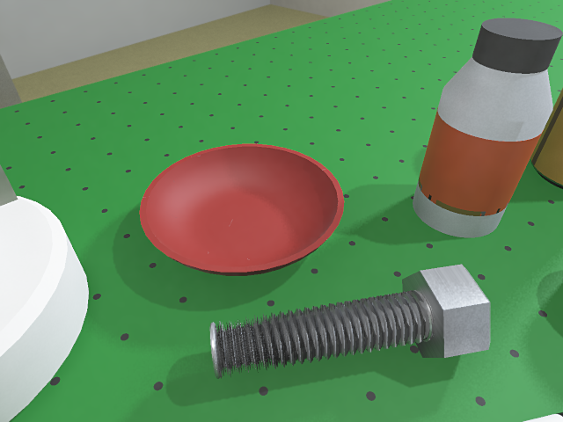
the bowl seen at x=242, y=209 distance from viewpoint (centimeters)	21.9
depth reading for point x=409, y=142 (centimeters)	28.0
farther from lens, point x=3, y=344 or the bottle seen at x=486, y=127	bottle seen at x=486, y=127
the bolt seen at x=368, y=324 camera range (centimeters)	14.1
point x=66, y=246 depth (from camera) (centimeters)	16.0
